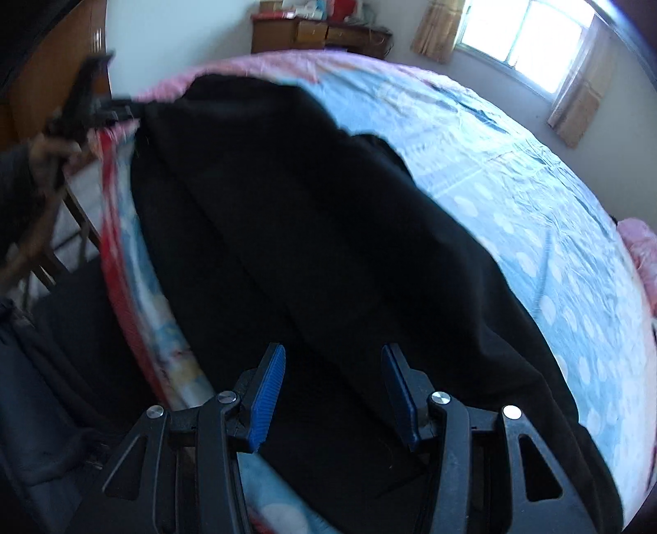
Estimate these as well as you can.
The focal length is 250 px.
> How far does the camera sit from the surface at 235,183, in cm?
around 17.4 cm
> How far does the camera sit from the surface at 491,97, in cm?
around 134.6 cm
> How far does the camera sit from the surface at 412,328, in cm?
around 14.0 cm
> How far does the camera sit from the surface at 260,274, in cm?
around 14.9 cm
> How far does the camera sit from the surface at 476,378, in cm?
around 12.0 cm
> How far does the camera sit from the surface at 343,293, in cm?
around 14.5 cm
